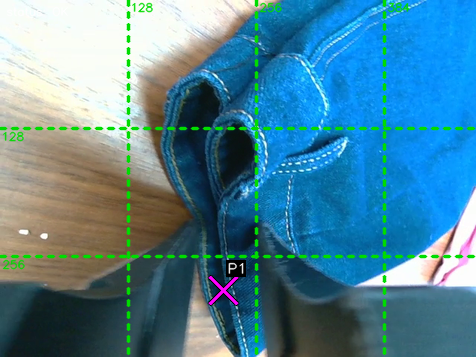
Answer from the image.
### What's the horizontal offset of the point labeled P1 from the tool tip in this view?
Left: 0.1 inches

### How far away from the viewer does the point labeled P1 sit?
~6.1 inches

